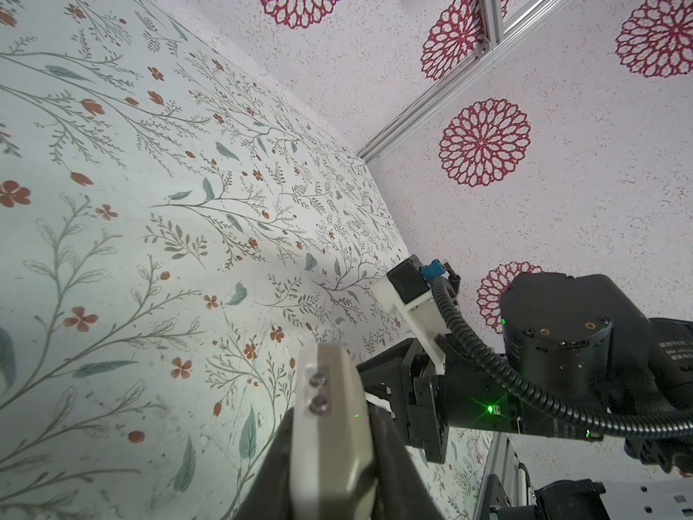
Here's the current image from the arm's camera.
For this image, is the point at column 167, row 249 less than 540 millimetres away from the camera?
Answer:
yes
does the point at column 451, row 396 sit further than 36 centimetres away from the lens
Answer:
no
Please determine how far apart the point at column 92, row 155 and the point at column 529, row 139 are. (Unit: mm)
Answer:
809 millimetres
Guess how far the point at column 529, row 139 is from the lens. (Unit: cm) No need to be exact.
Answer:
70 centimetres
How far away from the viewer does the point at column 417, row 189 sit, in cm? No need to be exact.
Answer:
84 centimetres
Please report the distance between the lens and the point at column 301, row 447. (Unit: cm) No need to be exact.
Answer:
6 centimetres
